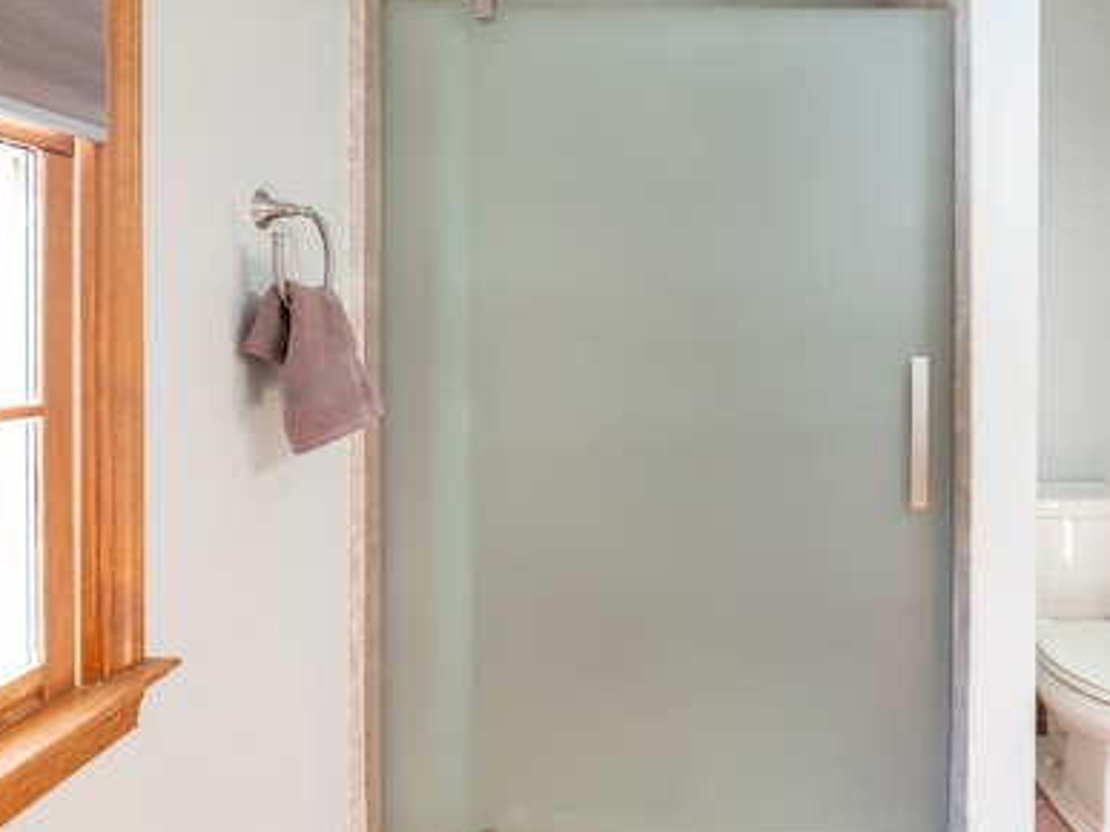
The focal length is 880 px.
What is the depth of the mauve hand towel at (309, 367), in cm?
138.1
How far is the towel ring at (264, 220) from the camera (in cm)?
137.0
